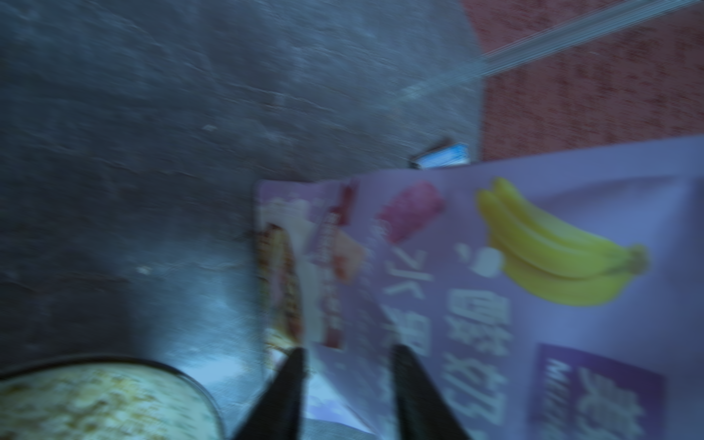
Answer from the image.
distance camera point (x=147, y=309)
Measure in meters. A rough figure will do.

0.14 m

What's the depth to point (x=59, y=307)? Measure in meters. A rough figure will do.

0.11 m

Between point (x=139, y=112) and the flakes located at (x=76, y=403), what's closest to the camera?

the flakes located at (x=76, y=403)

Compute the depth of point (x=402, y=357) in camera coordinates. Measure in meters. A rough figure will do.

0.09 m

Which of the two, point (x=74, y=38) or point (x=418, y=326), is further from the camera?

point (x=74, y=38)

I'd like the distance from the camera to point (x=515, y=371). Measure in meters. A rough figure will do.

0.07 m

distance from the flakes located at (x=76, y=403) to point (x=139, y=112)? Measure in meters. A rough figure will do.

0.13 m

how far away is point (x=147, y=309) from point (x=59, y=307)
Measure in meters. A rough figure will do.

0.03 m

